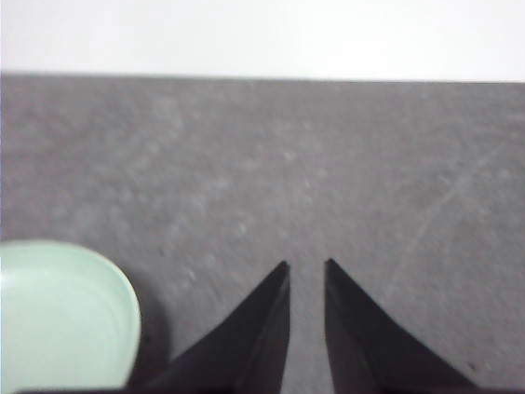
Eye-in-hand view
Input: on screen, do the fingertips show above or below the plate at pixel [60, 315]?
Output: above
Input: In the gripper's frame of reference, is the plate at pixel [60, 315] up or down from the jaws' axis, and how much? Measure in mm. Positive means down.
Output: 116
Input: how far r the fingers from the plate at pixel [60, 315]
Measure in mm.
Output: 235
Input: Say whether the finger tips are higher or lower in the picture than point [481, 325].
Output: higher
